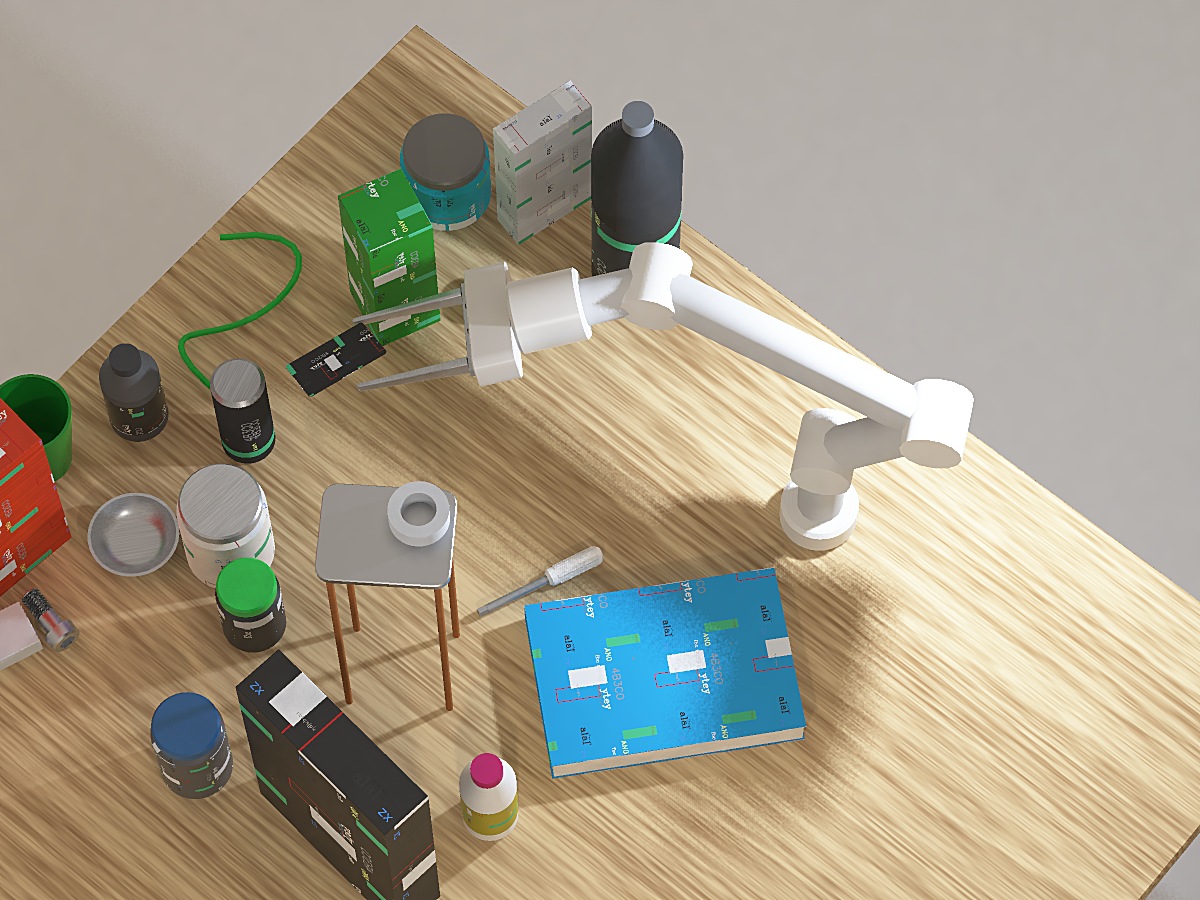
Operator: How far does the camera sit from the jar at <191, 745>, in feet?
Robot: approximately 11.4 ft
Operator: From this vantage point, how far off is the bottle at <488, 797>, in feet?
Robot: approximately 11.4 ft
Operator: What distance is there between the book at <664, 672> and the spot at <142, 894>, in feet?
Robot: approximately 1.7 ft
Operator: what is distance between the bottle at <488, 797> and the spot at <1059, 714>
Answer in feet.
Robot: approximately 1.8 ft
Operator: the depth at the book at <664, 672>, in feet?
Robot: approximately 11.8 ft
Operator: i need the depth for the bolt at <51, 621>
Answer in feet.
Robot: approximately 11.9 ft
